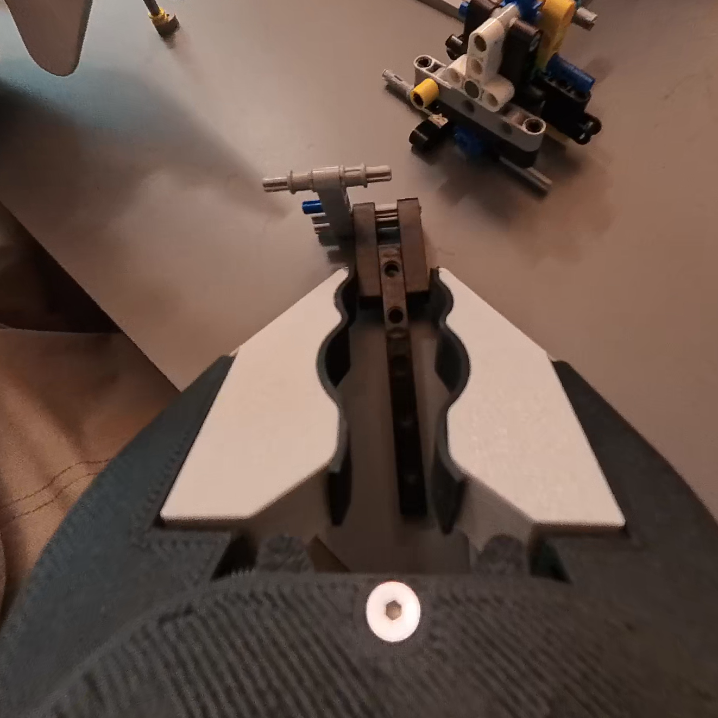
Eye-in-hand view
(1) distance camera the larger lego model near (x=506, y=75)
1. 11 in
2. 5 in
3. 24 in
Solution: 2.
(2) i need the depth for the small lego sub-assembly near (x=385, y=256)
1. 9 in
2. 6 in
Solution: 2.
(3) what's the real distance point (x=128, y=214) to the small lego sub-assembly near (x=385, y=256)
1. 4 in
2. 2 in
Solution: 1.
